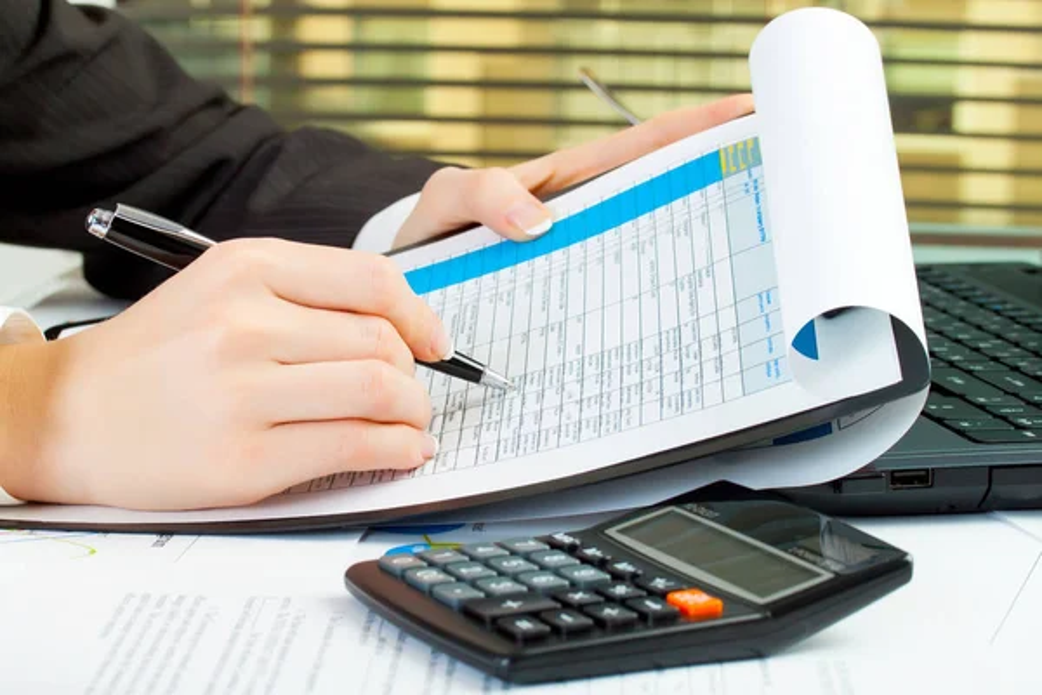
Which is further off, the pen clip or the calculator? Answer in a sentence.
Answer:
Of the pen clip and the calculator, the one sitting further away is the pen clip.
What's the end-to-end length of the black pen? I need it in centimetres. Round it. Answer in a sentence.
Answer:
Taking its longest dimension, the black pen measures about 14 centimeters.
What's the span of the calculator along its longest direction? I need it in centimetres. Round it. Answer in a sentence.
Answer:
The object referred to as the calculator is roughly 13 centimeters long.
